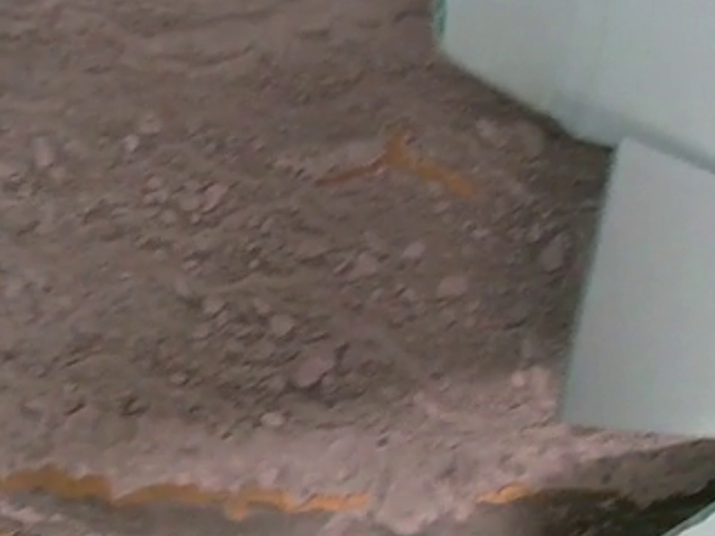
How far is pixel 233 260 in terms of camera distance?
123mm

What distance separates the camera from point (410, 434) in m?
0.128

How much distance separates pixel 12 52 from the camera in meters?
0.118

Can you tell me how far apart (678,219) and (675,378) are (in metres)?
0.024

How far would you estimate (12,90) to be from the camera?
0.118 meters

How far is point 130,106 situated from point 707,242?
84mm

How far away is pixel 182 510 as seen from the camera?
12.6 cm

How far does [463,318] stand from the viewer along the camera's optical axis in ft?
0.414

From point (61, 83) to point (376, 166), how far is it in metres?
0.042

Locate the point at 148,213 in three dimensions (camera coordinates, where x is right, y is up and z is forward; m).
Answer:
(-0.028, 0.007, 0.121)

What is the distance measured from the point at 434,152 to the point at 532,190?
0.015 m

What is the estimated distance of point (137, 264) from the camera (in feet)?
0.400

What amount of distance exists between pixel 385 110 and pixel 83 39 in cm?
4.0

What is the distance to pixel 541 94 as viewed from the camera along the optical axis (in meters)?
0.123

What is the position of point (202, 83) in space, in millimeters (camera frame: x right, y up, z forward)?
(-20, 24, 120)

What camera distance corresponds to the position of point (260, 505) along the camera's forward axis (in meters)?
0.127

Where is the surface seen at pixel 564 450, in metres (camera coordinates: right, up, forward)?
(0.031, -0.028, 0.130)

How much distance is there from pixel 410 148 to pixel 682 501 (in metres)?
0.070
